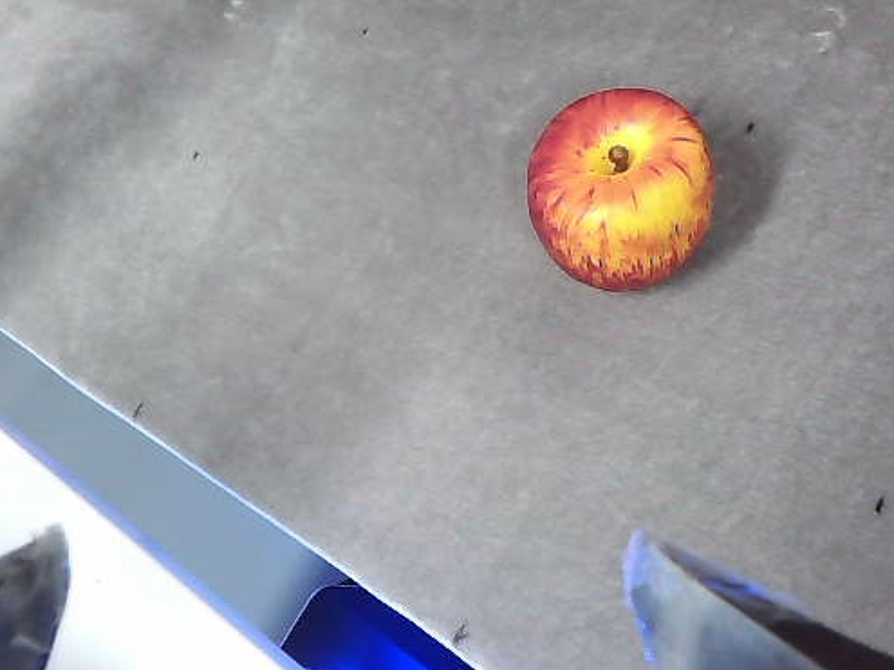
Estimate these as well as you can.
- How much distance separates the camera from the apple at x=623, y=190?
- That's 29.7 cm.
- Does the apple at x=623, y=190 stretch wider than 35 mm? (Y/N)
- Y
